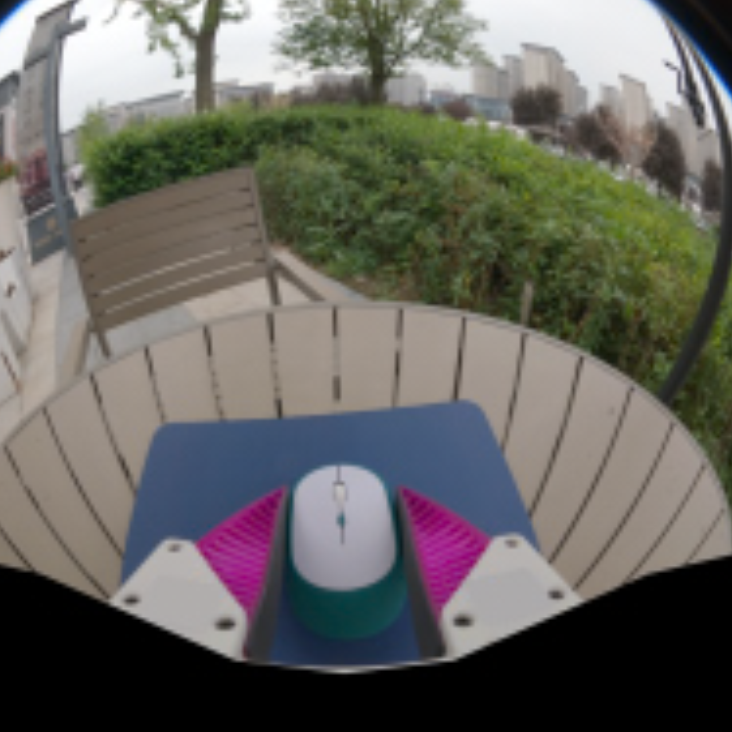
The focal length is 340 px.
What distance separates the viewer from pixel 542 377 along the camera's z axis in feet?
0.970

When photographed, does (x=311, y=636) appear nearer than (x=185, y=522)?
Yes

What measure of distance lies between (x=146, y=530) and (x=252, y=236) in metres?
0.721

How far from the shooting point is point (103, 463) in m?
0.200

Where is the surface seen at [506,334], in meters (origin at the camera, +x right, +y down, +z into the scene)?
(0.151, -0.033, 0.345)

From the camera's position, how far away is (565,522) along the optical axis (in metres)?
0.185

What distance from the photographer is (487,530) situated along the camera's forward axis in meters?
0.183

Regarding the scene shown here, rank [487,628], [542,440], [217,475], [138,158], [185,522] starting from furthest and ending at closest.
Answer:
[138,158]
[542,440]
[217,475]
[185,522]
[487,628]

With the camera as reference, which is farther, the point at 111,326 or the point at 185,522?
the point at 111,326

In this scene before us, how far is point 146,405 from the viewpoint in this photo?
0.823 ft

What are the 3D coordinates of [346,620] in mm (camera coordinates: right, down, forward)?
(-7, 113, 121)

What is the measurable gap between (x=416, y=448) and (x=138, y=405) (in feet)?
0.770

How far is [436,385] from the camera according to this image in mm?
283

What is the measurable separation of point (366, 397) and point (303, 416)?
2.08 inches

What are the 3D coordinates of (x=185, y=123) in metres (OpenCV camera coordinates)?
(-1.525, -2.120, 2.081)

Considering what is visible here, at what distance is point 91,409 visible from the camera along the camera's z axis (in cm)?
24.0

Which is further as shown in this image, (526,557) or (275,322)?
(275,322)

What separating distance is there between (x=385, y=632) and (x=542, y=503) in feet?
0.439

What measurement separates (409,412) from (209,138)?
10.509 ft

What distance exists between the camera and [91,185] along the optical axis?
189.7 cm

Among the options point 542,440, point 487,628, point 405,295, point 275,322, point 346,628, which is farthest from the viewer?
point 405,295

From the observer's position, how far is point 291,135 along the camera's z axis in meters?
2.668

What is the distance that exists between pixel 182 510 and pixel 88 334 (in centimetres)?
63.7
